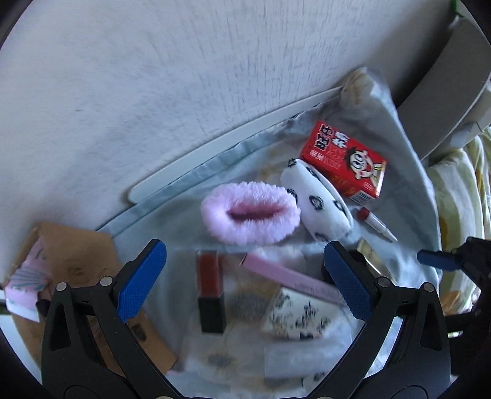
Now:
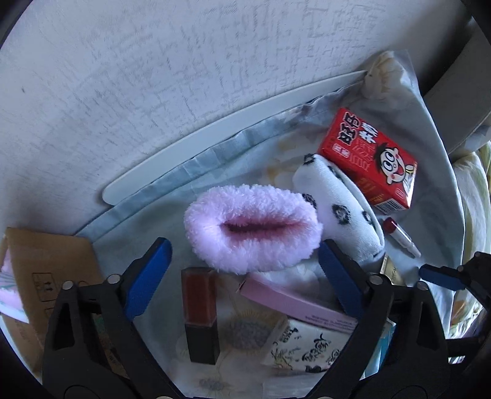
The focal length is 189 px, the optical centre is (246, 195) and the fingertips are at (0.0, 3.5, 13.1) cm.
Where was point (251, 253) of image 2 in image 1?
[250, 229]
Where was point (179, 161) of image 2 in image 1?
[192, 167]
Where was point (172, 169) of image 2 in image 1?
[187, 173]
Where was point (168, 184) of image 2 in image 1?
[183, 184]
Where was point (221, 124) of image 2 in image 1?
[224, 138]
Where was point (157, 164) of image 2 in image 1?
[175, 168]
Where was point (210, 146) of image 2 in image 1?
[216, 155]
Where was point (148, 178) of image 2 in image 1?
[167, 180]
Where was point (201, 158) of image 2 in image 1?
[209, 164]
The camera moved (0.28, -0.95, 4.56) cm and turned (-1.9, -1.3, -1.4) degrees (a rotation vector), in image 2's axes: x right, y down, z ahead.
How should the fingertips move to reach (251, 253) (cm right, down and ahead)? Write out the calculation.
Match in image 1: (250, 229)
Lens distortion: small
Corrected for the turn = (250, 229) rotated by (1.9, 1.3, 1.4) degrees = (254, 223)
Disparity in y = 223 - 253 = -30 px
Pixels from centre = 223 - 195 = 28 px
Depth = (focal length × move down - pixels from centre × move ahead) / disparity = (189 × (-0.95) - 28 × 4.56) / (-30) = (-179.55 - 127.68) / (-30) = -307.23 / (-30) = 10.2 cm
Right of the camera = (x - centre x) × depth / focal length = (251 - 246) × 10.2 / 189 = 0.3 cm
Down from the camera = (y - centre y) × depth / focal length = (253 - 195) × 10.2 / 189 = 3.1 cm
From the fingertips = (right, down, depth) - fingertips = (0.3, 3.1, 10.2) - (0.0, 3.5, 13.1) = (0.3, -0.4, -2.9) cm
If I closed now, would that point be between the fingertips? maybe
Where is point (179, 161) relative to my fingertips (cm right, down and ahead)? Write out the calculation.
Match in image 1: (192, 167)
Lens distortion: small
Corrected for the turn = (192, 167) rotated by (1.9, 1.3, 1.4) degrees = (197, 159)
Disparity in x = 197 - 179 = 18 px
Pixels from centre = 197 - 246 = -49 px
Depth = (focal length × move right - pixels from centre × move ahead) / disparity = (189 × 0.28 - (-49) × 4.56) / 18 = (52.92 - (-223.44)) / 18 = 276.36 / 18 = 15.4 cm
Right of the camera ≈ -5.7 cm
Down from the camera ≈ -2.9 cm
From the fingertips = (right, down, depth) - fingertips = (-5.7, -2.9, 15.4) - (0.0, 3.5, 13.1) = (-5.7, -6.4, 2.3) cm
If I closed now, would that point be between the fingertips? no
